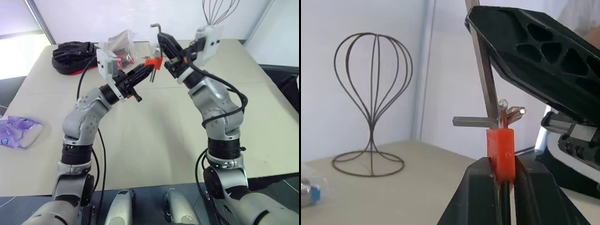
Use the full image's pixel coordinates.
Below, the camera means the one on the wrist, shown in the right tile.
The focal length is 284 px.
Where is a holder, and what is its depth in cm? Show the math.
Location: (499, 154)
Endpoints: (500, 127), (502, 181)
Apparent size = sqrt((502 - 500)**2 + (181 - 127)**2) = 54 px
Actual size ~ 1.7 cm
Distance from the camera = focal length * actual size / apparent size = 284 * 1.7 / 54 = 8.9 cm
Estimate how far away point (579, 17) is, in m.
0.773
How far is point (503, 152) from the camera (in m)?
0.091
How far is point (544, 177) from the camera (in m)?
0.078
